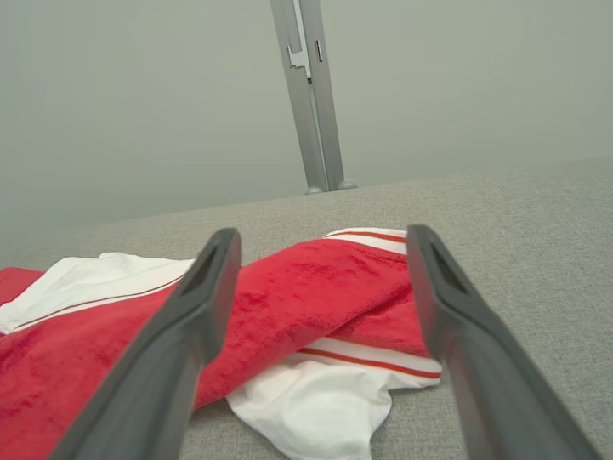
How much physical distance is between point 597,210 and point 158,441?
0.427 meters

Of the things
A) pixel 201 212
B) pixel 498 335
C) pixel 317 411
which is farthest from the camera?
pixel 201 212

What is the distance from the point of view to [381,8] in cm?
66.4

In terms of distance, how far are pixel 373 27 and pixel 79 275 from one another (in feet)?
1.905

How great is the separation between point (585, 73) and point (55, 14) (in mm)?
915

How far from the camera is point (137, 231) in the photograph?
49.8 cm

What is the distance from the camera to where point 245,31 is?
0.690 m

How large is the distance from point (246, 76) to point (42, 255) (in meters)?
0.435

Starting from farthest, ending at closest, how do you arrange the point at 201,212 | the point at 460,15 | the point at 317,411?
1. the point at 460,15
2. the point at 201,212
3. the point at 317,411

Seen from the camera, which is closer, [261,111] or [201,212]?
[201,212]

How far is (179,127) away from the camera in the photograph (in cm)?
78.2

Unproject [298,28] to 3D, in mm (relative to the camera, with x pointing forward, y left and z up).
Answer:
(685, 12, 339)

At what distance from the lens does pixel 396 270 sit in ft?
0.875

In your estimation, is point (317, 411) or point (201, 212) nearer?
point (317, 411)

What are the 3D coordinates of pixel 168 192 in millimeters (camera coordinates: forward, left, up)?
(851, 279, 76)

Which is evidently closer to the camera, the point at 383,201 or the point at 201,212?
the point at 383,201

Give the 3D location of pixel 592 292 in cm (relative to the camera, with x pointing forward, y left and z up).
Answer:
(28.8, -19.8, -4.4)

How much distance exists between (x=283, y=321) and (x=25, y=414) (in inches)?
6.64

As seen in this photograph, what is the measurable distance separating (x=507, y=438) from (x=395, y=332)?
0.188m

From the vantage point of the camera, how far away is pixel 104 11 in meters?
0.684

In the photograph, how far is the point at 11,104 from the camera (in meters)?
0.773

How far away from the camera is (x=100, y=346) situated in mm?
268

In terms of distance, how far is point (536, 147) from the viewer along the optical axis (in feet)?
2.508
